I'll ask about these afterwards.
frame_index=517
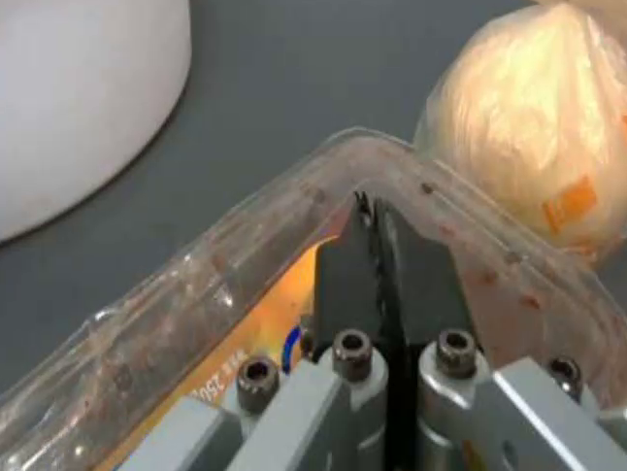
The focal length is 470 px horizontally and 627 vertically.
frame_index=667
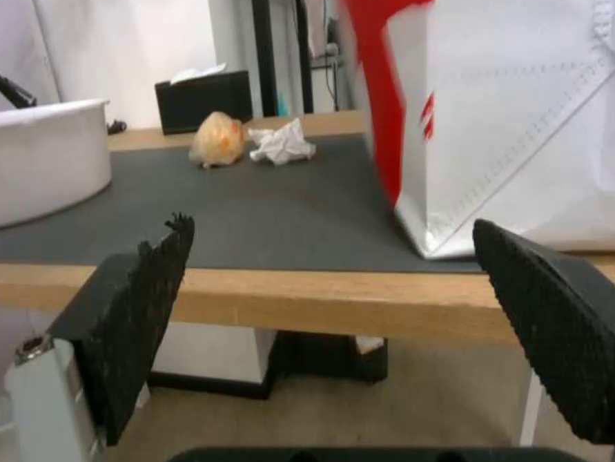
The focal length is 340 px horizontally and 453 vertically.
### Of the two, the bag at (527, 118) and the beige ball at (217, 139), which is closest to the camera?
It looks like the bag is nearer.

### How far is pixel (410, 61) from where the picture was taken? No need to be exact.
It's roughly 23 cm from the lens.

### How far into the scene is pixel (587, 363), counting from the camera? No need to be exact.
It's 7 cm away.

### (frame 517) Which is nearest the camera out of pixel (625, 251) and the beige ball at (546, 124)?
The beige ball at (546, 124) sits closer.

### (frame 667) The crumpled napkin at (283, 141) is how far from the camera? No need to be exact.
That's 49 cm.

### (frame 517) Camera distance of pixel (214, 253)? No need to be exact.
18 cm or so.

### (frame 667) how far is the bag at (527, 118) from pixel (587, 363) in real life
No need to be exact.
Approximately 17 cm.

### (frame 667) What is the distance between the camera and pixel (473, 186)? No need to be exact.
Looks like 22 cm.

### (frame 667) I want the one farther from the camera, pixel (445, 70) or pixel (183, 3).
Pixel (183, 3) is further.

